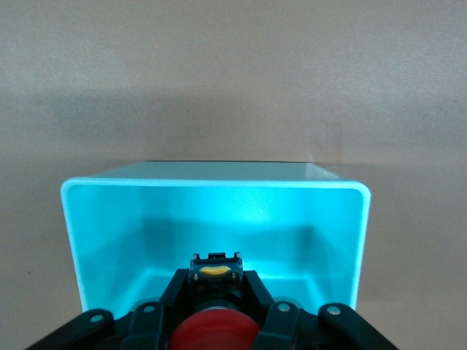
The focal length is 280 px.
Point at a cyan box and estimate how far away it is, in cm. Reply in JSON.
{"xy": [294, 218], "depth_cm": 21.1}
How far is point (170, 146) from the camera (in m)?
0.202
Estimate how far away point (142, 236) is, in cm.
22.0
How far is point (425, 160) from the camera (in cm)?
19.6
